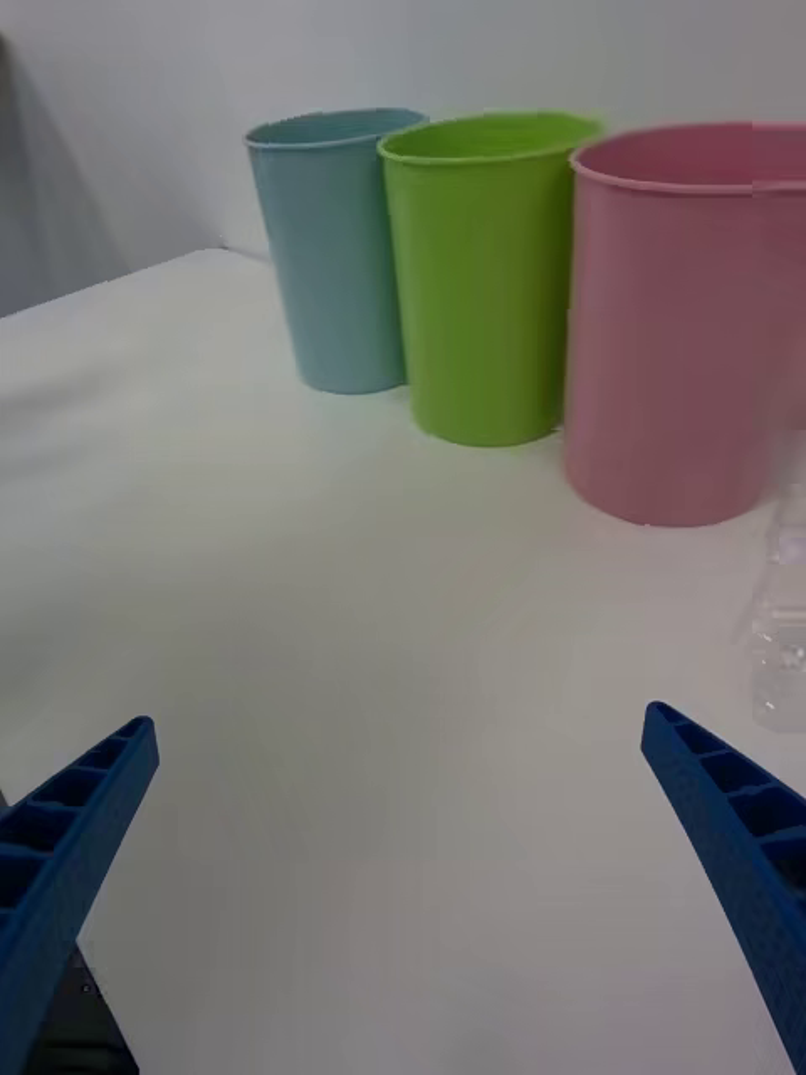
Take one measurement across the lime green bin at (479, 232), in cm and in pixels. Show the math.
Actual size ~ 27.1 cm
Edges: (490, 115), (490, 444)
Size in the image = 444 - 115 = 329 px
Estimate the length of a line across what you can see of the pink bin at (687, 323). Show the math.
Actual size ~ 26.7 cm
Edges: (685, 126), (685, 524)
Size in the image = 524 - 126 = 398 px
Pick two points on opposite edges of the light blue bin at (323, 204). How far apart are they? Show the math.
Actual size ~ 26.5 cm
Edges: (334, 113), (334, 392)
Size in the image = 392 - 113 = 279 px
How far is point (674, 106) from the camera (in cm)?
50.3
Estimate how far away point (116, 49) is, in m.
0.98
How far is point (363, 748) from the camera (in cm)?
35.7
